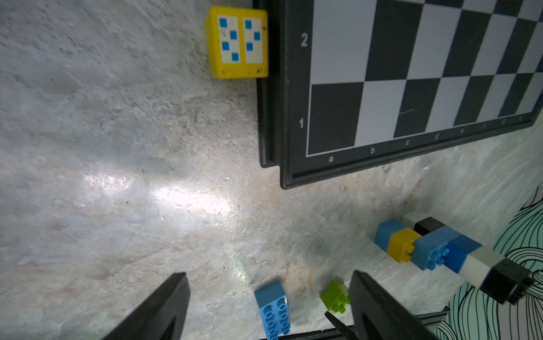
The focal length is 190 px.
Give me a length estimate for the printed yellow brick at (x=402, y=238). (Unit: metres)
Around 0.04m, longest side.
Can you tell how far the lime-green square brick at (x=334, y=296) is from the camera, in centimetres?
26cm.
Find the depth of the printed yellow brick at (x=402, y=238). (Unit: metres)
It's roughly 0.24m from the lens.
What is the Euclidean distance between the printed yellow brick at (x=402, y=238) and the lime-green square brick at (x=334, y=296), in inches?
Around 4in.
